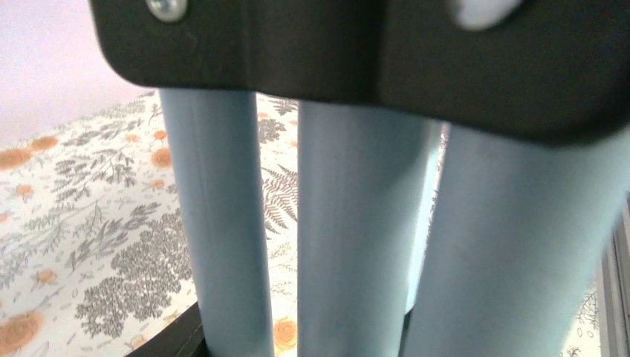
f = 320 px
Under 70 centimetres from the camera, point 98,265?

yes

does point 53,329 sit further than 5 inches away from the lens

yes

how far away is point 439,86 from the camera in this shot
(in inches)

That's 1.5 inches.

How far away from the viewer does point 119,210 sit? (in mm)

Maybe 364 millimetres.

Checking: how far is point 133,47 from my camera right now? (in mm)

I'd estimate 45 millimetres.

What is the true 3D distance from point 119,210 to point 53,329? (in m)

About 0.132 metres, straight-line.

